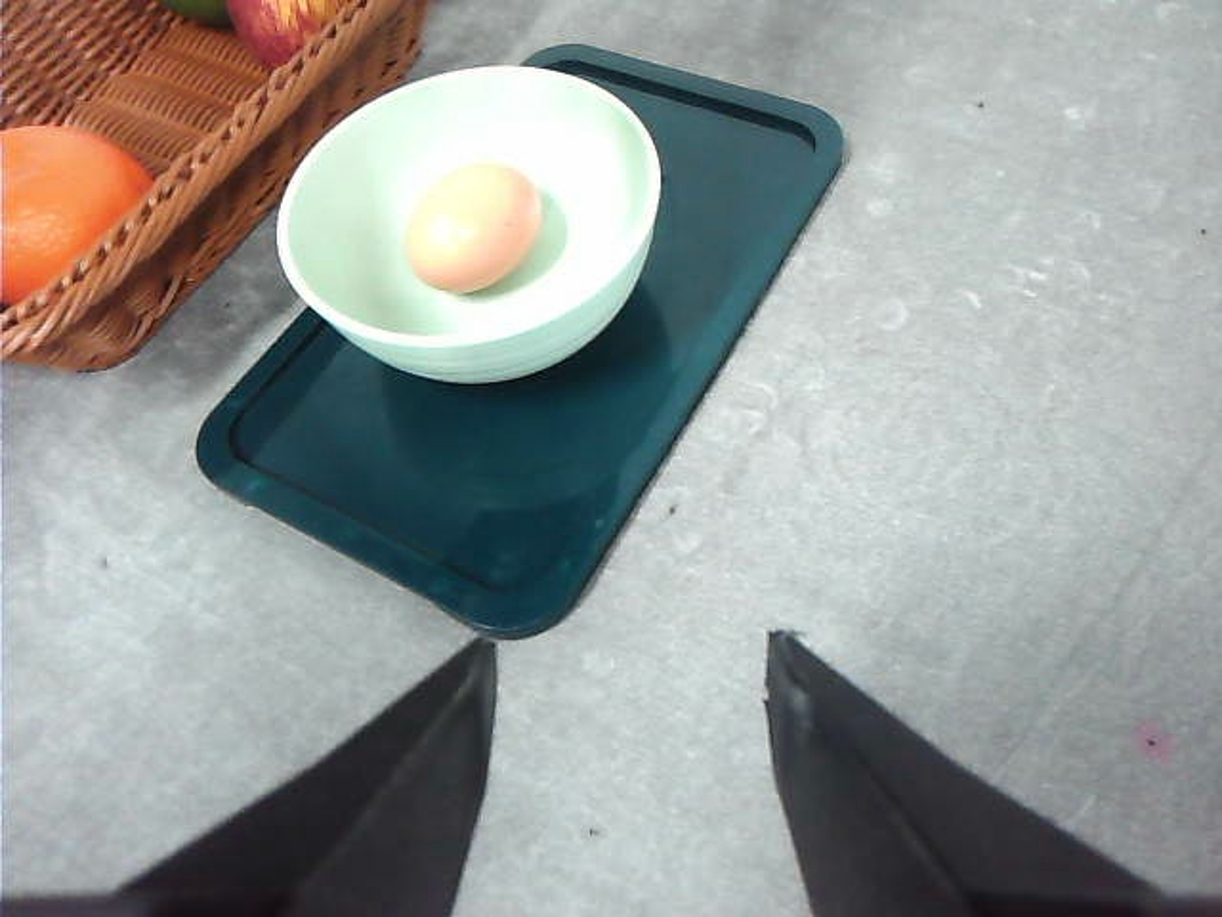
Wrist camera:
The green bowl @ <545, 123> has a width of 12.2 centimeters.
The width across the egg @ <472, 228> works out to 4.6 centimeters.
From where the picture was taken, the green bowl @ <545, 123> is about 33.1 centimeters away.
